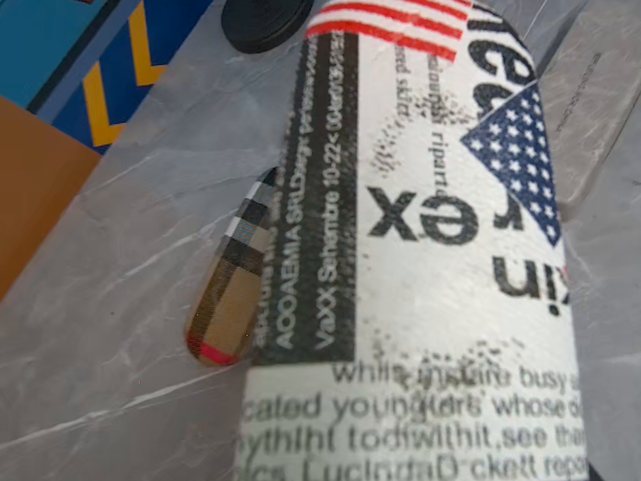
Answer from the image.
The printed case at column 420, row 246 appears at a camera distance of 7.8 cm.
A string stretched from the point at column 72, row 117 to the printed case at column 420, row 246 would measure 58.0 cm.
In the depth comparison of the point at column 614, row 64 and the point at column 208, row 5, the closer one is the point at column 614, row 64.
